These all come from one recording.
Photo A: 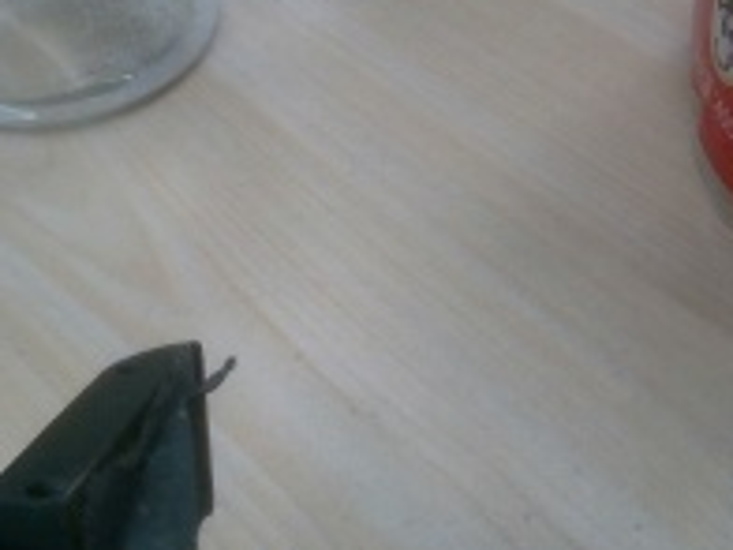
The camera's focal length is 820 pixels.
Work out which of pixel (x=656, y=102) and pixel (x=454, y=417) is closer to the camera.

pixel (x=454, y=417)

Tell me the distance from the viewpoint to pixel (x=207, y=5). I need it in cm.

21.3

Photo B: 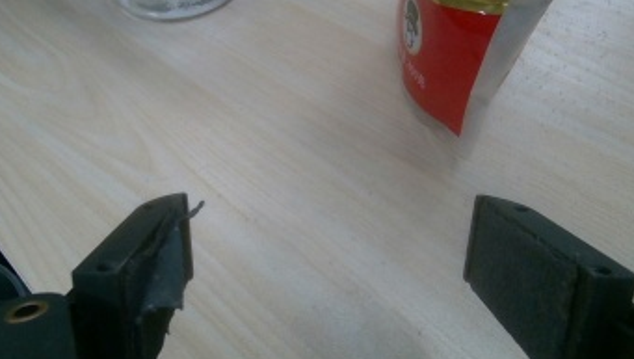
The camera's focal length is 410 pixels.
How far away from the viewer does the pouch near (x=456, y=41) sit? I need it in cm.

13.9

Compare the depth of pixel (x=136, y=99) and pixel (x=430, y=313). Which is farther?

pixel (x=136, y=99)

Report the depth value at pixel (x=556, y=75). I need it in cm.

19.1

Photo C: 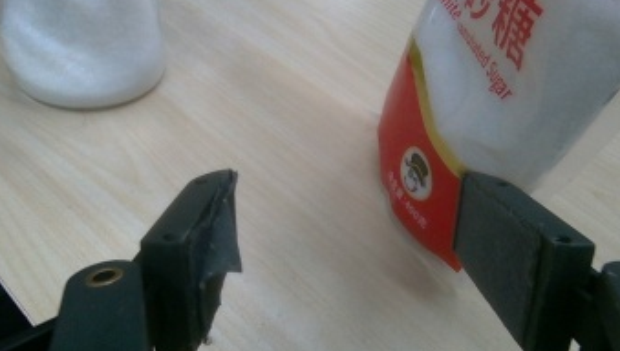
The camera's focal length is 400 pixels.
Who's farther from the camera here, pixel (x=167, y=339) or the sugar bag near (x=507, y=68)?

sugar bag near (x=507, y=68)

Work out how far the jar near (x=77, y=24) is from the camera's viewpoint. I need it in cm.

17.3

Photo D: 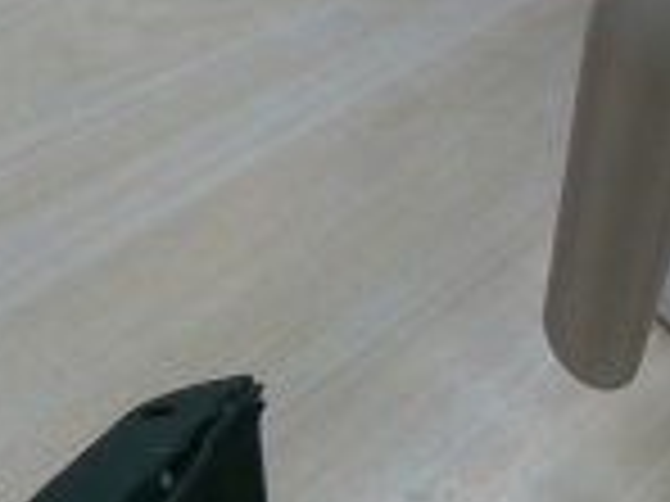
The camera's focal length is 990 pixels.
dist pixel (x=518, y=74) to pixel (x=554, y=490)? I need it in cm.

11.4

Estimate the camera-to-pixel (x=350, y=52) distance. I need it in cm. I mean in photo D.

24.5

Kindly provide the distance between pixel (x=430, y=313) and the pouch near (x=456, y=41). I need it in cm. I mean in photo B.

9.0

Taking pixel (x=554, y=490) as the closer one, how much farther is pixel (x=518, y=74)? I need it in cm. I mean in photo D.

8.0

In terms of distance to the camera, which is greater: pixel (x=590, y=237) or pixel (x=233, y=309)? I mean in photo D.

pixel (x=233, y=309)

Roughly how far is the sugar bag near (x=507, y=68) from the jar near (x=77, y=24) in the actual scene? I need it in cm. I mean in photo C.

17.5

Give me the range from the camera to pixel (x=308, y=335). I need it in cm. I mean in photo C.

15.0

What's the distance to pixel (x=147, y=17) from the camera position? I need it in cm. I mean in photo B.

23.0

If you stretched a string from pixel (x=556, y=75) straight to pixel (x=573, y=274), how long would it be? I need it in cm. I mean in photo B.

15.5

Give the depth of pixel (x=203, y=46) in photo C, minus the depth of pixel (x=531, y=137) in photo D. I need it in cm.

4.5

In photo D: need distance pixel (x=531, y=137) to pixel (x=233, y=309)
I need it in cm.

7.7

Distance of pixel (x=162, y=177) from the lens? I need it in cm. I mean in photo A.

18.4

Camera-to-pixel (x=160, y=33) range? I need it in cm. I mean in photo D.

25.4

